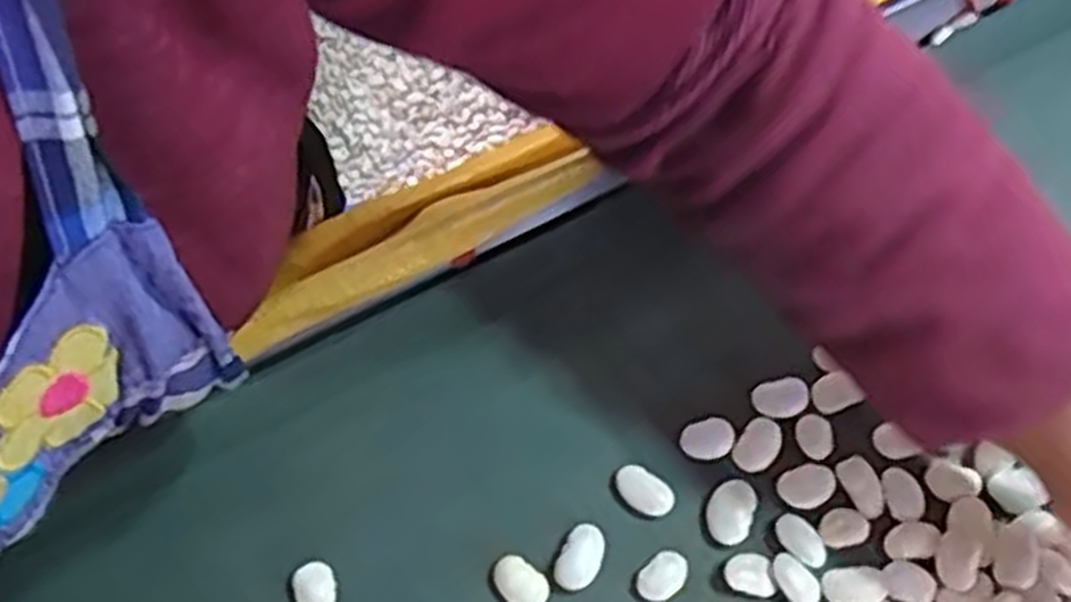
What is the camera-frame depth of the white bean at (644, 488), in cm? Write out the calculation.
Edge pixels: (615, 472), (671, 510)
True size across the line of sight ≈ 2.8 cm
Size in pixels = √((671 − 615)² + (510 − 472)²) = 68 px
Focal length ≈ 990 px
Distance from the camera = focal length × true size / size in pixels = 990 × 2.8 / 68 = 40.8 cm
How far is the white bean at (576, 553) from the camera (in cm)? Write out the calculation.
Edge pixels: (595, 525), (566, 590)
True size across the line of sight ≈ 2.9 cm
Size in pixels = √((595 − 566)² + (590 − 525)²) = 71 px
Distance from the camera = focal length × true size / size in pixels = 990 × 2.9 / 71 = 40.4 cm
